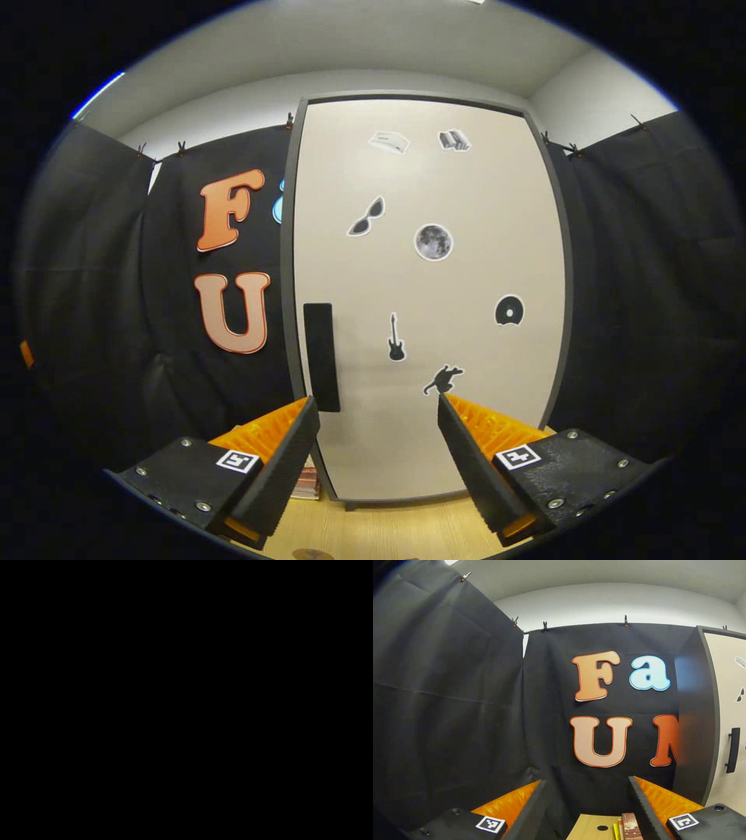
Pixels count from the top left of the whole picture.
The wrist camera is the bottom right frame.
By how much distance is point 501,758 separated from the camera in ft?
2.56

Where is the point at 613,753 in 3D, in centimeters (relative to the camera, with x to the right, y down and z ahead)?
(29.2, 33.0, 83.9)

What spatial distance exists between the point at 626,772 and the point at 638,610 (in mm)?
1620

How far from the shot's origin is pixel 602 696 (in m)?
0.93

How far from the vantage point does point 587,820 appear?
70.2cm

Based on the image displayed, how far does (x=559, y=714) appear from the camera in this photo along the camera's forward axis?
39.91 inches

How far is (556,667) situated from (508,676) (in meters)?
0.32

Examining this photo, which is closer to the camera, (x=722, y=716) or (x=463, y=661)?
(x=722, y=716)

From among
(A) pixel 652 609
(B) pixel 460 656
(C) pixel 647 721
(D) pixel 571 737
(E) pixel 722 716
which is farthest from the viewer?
(A) pixel 652 609

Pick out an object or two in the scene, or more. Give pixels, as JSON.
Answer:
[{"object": "cabinet", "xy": [744, 723]}]

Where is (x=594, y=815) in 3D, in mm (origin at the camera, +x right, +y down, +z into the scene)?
(174, 784, 765)

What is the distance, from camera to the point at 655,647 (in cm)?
88.6

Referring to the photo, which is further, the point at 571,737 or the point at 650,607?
the point at 650,607

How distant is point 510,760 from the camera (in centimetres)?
84.0

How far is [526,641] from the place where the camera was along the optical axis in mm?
1223

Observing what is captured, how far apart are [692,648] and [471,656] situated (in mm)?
903

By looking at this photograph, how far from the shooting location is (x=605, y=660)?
3.229ft

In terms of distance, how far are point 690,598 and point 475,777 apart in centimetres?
263.1
